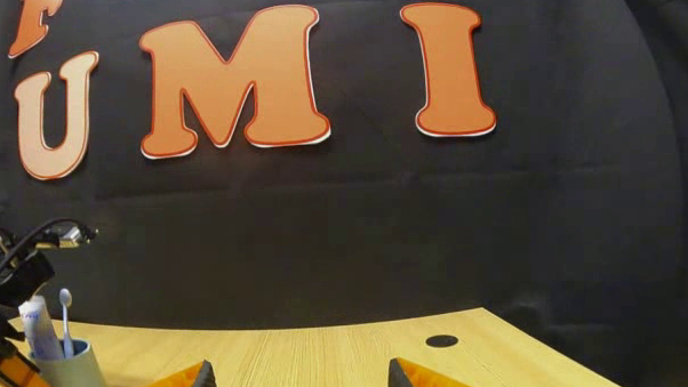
The surface at (350, 359) nearer to the lens than the surface at (448, 178)? -> yes
Check whether the distance from the camera to the surface at (342, 25) is below 29cm. -> no
How far does the surface at (561, 134) sit from the surface at (52, 258)? -> It's about 117.7cm.
What's the distance to the surface at (52, 258) from the camera position? -> It's about 64.6cm away.
Work out how far the surface at (294, 216) is from the camera's viewpoint. -> The surface at (294, 216) sits about 66.3cm away.
Measure how far the surface at (326, 21) and the surface at (350, 359) are from each other. -> Just about 69.5cm.
